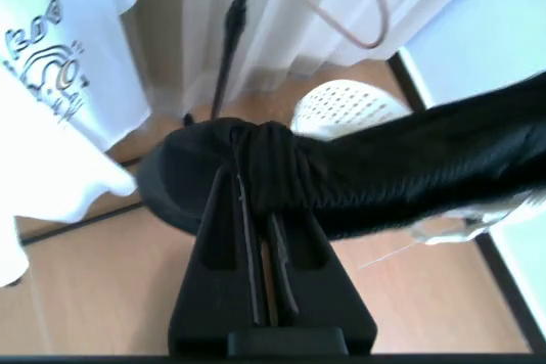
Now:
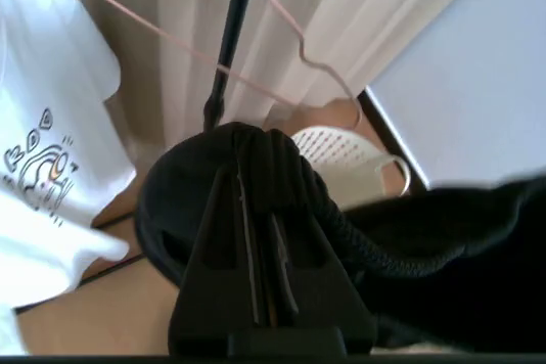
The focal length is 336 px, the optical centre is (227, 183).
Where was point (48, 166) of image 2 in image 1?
[56, 69]
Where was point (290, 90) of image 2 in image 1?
[318, 41]
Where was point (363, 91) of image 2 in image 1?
[396, 53]
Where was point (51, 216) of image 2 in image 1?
[55, 116]
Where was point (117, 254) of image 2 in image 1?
[125, 188]
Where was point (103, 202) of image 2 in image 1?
[115, 136]
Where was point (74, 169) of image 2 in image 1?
[84, 84]
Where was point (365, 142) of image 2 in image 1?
[393, 102]
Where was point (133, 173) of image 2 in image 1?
[148, 111]
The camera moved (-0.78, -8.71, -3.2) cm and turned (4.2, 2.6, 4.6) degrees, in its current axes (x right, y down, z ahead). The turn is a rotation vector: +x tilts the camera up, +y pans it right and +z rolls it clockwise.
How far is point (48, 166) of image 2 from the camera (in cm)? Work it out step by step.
Same point in image 1: (56, 69)
Lens distortion: small
Corrected for the turn = (56, 69) rotated by (-4.2, -2.6, -4.6) degrees = (32, 108)
Shift in y = 108 - 166 = -58 px
Pixels from centre = 108 - 183 = -75 px
Depth = (focal length * move down - pixels from centre * move ahead) / shift = (336 * (-8.71) - (-75) * (-3.2)) / (-58) = (-2926.56 - 240) / (-58) = -3166.56 / (-58) = 54.6 cm
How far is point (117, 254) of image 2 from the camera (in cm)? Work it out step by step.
Same point in image 1: (125, 188)
Lens distortion: small
Corrected for the turn = (125, 188) rotated by (-4.2, -2.6, -4.6) degrees = (109, 222)
Shift in y = 222 - 254 = -32 px
Pixels from centre = 222 - 183 = 39 px
Depth = (focal length * move down - pixels from centre * move ahead) / shift = (336 * (-8.71) - 39 * (-3.2)) / (-32) = (-2926.56 - (-124.8)) / (-32) = -2801.76 / (-32) = 87.6 cm
